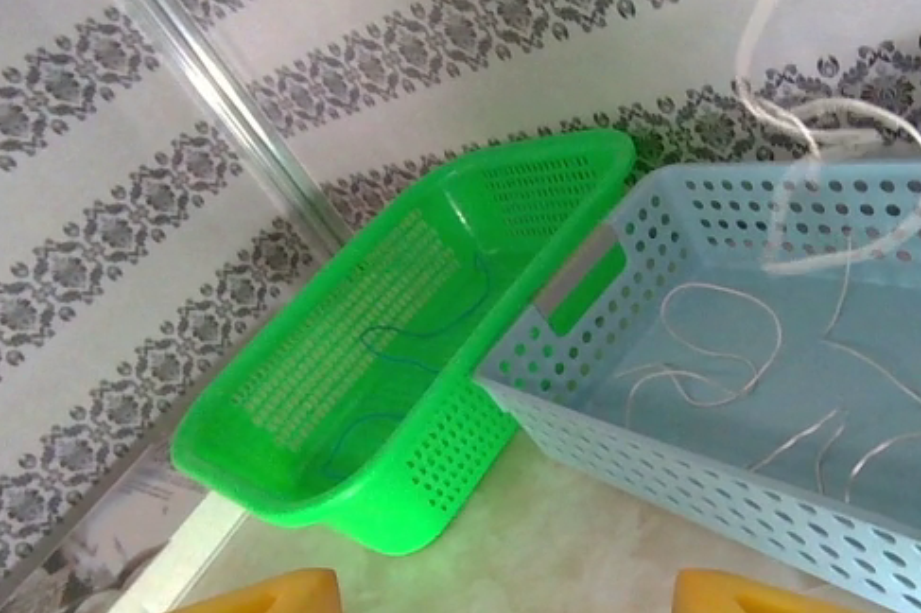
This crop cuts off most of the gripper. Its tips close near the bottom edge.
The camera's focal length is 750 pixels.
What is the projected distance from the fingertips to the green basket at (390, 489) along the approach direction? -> About 0.273 m
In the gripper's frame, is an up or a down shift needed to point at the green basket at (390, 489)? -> Down
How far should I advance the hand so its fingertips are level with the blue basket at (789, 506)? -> About 0.160 m
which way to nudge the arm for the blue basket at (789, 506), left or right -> Right
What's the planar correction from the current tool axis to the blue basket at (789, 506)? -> Right 0.111 m / down 0.116 m
